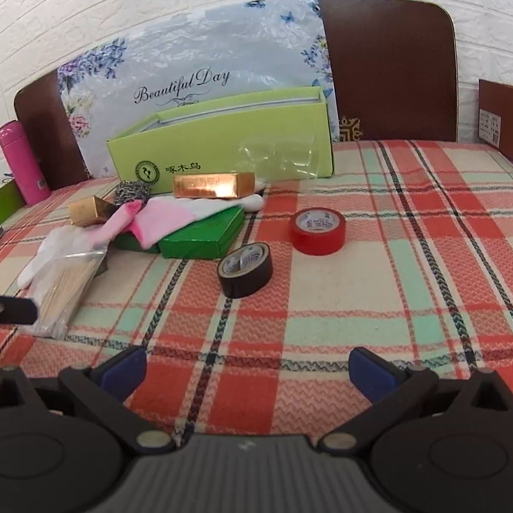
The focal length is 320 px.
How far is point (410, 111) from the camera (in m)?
0.41
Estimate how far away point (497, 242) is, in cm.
21.7
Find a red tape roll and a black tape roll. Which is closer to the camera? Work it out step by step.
Red tape roll: at (317, 232), depth ≈ 24.2 cm
Black tape roll: at (245, 270), depth ≈ 21.8 cm
Comparison: 21.8 < 24.2
Answer: black tape roll
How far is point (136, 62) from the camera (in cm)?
42.5
